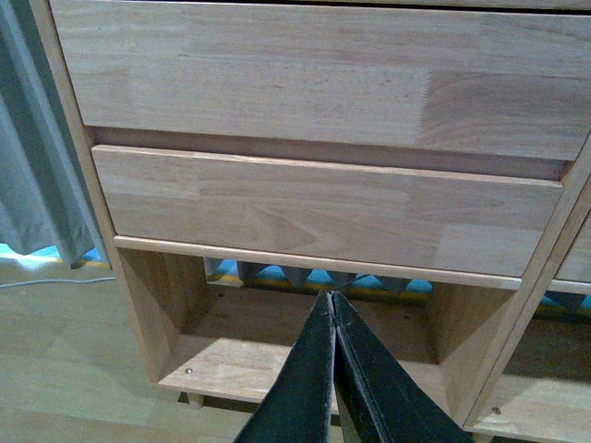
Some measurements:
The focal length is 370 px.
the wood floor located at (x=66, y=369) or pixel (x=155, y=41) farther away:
The wood floor located at (x=66, y=369).
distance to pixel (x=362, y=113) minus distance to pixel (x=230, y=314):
-48.0 centimeters.
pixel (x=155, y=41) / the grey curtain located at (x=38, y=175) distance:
81.8 centimeters.
